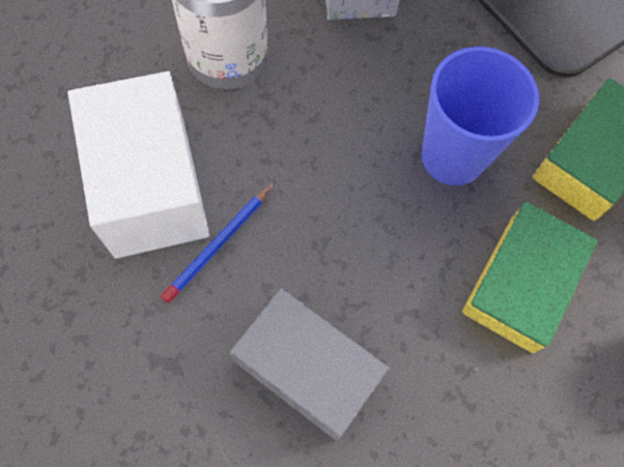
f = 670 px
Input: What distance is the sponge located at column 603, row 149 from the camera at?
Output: The estimated depth of the sponge located at column 603, row 149 from the camera is 50 cm.
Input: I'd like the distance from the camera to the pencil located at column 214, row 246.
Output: From the look of it, the pencil located at column 214, row 246 is 50 cm from the camera.
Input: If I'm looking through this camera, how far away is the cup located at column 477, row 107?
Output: From the look of it, the cup located at column 477, row 107 is 51 cm from the camera.
